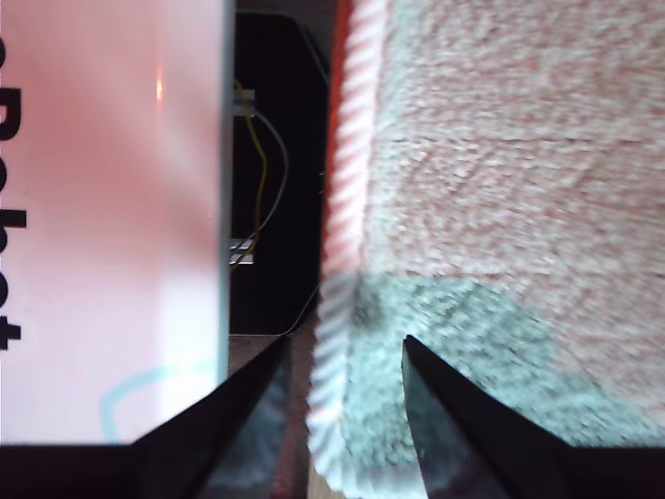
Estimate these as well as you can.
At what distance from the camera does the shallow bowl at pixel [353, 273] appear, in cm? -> Not visible
Locate the can and estimate the distance from the camera (cm). -> Not in frame
